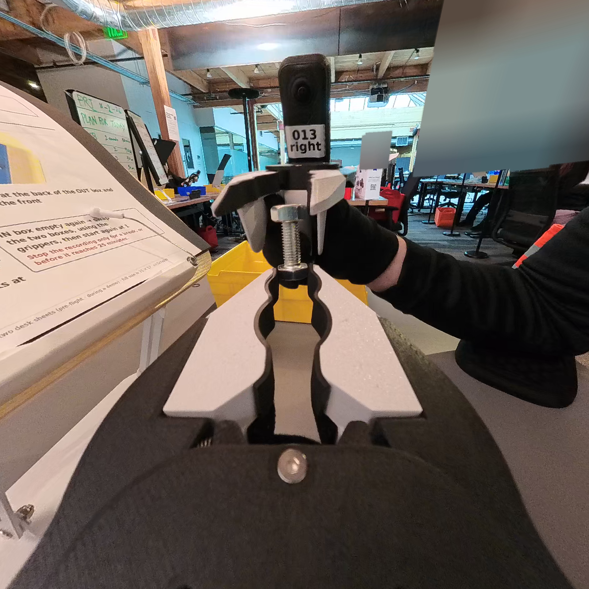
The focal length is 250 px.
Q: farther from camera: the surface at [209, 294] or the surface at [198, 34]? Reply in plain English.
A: Of the surface at [209, 294] and the surface at [198, 34], the one farther from the camera is the surface at [198, 34].
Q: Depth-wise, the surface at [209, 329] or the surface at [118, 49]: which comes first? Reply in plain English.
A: Comparing the surface at [209, 329] with the surface at [118, 49], the nearer to the camera is the surface at [209, 329].
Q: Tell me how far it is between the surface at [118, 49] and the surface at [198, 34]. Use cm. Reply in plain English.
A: The surface at [118, 49] and the surface at [198, 34] sit about 226 cm from each other.
